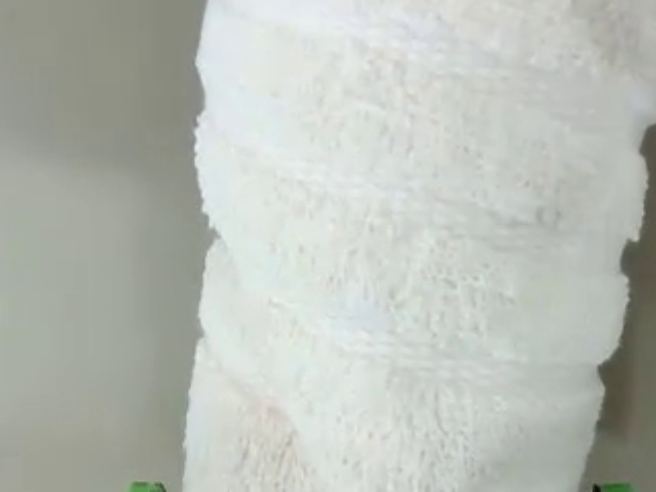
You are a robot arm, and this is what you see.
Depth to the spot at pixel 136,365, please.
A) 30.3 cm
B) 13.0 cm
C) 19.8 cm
C) 19.8 cm
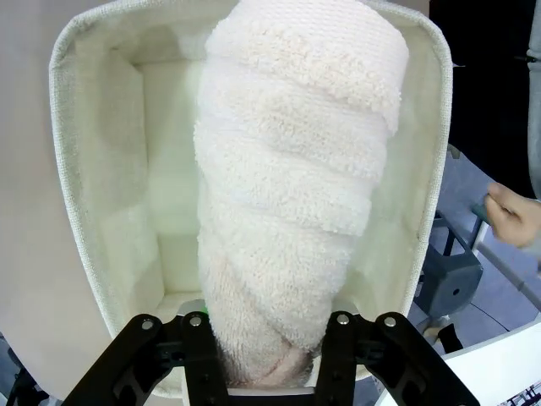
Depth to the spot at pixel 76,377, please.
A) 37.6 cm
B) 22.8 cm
A) 37.6 cm
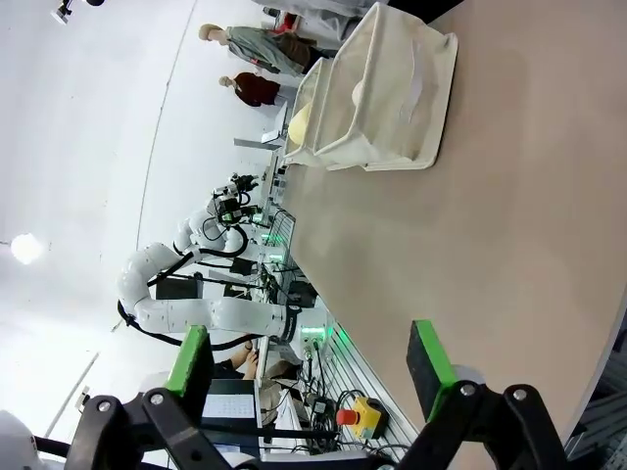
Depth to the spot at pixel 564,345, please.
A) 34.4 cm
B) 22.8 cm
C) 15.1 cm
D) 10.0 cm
B) 22.8 cm
